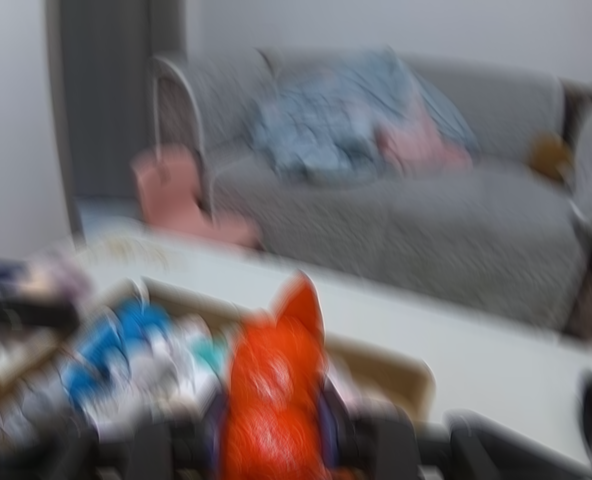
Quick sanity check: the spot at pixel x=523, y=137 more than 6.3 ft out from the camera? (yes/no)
no
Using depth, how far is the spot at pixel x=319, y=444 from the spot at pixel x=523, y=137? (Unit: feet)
5.3 ft
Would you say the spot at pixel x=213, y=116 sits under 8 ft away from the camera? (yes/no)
yes
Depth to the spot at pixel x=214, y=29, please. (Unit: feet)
6.4 ft
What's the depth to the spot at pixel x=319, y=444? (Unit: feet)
0.4 ft
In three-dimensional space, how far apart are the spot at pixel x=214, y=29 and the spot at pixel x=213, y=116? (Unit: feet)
2.7 ft
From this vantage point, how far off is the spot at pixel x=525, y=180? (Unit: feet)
4.2 ft
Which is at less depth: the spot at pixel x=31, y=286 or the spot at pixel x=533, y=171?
the spot at pixel x=31, y=286
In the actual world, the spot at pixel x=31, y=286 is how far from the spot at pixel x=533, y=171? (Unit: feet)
5.1 ft
